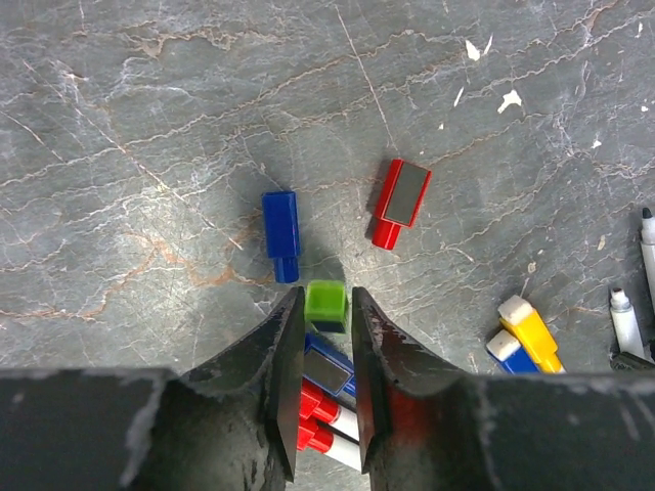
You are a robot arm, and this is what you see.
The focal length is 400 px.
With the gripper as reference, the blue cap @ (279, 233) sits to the left.
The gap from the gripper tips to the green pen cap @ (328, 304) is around 7 mm.
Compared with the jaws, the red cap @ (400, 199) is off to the right.
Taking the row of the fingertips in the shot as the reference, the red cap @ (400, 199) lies above it.
